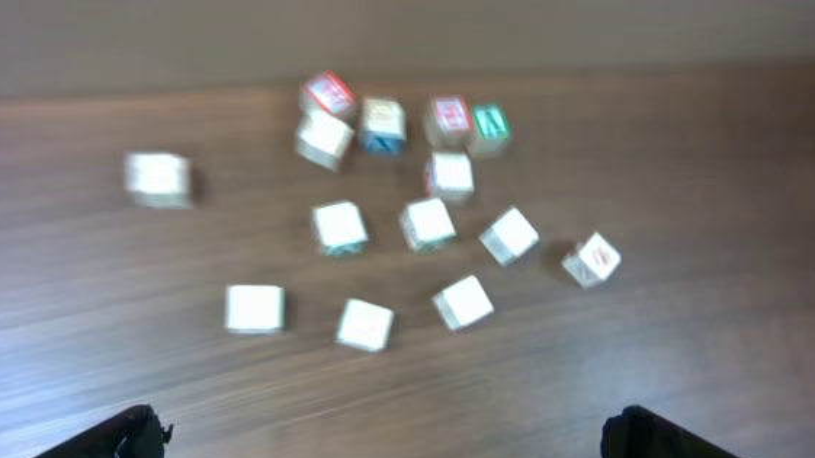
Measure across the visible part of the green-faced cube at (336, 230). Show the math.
Actual size ≈ 3.7 cm
Edges: (316, 237), (362, 222)
Size in the image = √((362 − 316)² + (237 − 222)²) = 48 px
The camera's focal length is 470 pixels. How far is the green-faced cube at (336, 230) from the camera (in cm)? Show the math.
Depth = focal length × actual size / size in the image = 470 × 3.7 / 48 = 36.2 cm
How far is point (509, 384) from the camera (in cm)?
38.7
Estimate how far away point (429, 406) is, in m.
0.369
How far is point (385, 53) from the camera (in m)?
0.425
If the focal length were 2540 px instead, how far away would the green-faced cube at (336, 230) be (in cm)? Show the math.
Depth = focal length × actual size / size in the image = 2540 × 3.7 / 48 = 195.8 cm
